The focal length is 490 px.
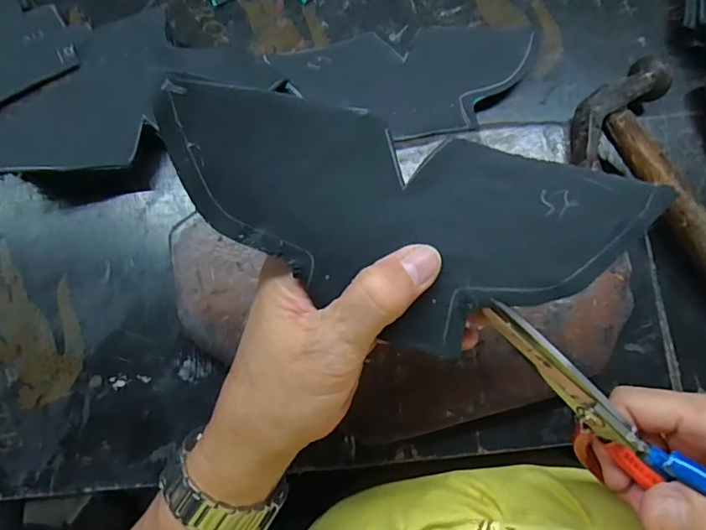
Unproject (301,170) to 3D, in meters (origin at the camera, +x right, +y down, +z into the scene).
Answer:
(-0.020, -0.036, 0.188)

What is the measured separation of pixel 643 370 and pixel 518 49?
0.746 feet

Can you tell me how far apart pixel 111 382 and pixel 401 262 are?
212 mm

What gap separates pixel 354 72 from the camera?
336 millimetres

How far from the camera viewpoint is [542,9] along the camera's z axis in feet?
1.181

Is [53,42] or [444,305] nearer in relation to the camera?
[444,305]

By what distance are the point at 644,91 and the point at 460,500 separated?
0.941 ft

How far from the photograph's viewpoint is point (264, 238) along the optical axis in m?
0.187

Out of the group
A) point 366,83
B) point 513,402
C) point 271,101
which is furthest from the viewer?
point 366,83

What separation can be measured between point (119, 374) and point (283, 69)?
0.736ft

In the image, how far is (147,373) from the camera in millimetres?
298

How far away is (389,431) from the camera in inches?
10.84

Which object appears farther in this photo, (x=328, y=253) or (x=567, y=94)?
(x=567, y=94)

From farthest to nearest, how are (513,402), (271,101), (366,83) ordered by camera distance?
(366,83)
(513,402)
(271,101)

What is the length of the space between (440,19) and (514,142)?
0.378 feet

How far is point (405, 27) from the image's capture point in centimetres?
35.4

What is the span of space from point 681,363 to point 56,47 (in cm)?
46.3

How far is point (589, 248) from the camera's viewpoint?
194 millimetres

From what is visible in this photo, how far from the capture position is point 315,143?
0.188 metres

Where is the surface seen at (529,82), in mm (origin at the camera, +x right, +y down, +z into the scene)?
(126, -130, 348)

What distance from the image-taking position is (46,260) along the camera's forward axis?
1.019 feet

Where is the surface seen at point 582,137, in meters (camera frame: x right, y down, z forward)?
(0.142, -0.079, 0.302)

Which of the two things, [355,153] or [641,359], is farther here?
[641,359]
